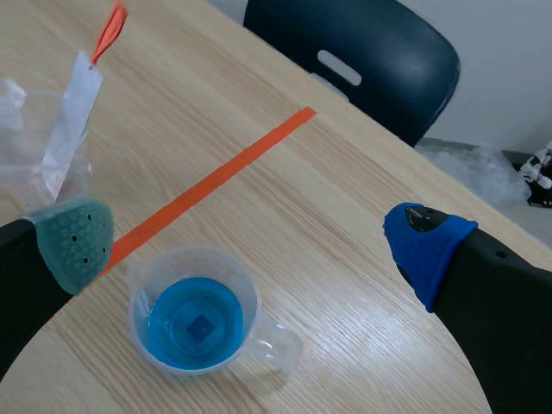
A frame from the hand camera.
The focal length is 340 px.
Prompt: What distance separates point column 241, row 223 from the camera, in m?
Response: approximately 0.386 m

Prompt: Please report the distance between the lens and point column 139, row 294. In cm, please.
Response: approximately 24.6 cm

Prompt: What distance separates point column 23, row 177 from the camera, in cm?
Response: approximately 35.9 cm

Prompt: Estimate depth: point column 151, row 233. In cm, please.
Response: approximately 35.8 cm

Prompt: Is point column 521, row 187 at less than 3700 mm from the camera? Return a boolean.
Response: true

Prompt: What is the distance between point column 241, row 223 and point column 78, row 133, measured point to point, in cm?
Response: approximately 18.4 cm

